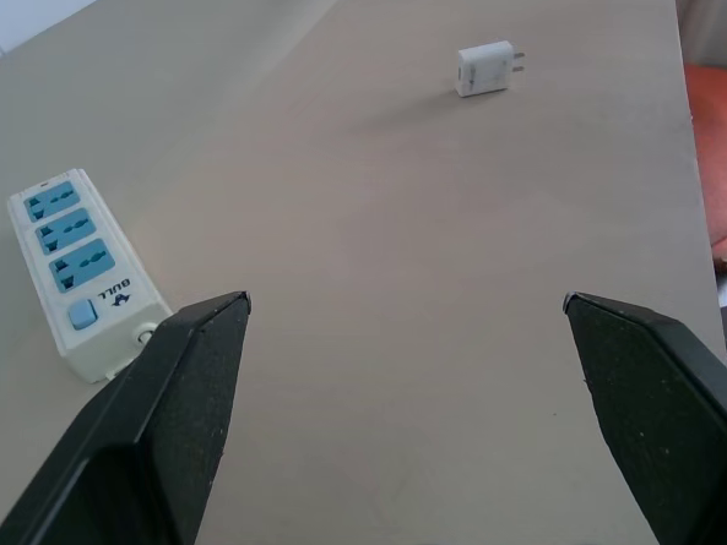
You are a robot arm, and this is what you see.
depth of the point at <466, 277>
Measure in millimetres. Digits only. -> 297
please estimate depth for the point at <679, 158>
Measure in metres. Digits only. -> 0.348
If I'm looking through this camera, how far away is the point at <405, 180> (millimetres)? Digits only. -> 361
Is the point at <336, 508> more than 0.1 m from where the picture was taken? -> Yes
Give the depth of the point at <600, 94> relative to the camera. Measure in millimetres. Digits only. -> 410
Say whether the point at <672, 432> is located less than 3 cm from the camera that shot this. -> No
